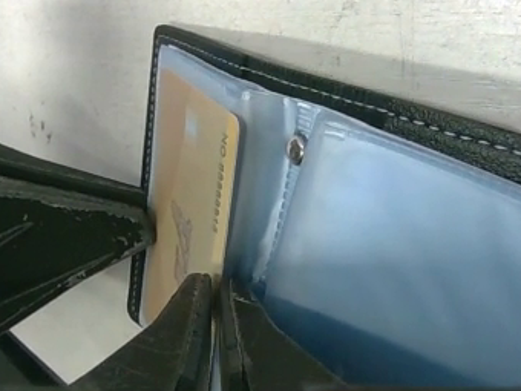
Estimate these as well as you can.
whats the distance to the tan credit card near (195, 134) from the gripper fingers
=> 4.1 centimetres
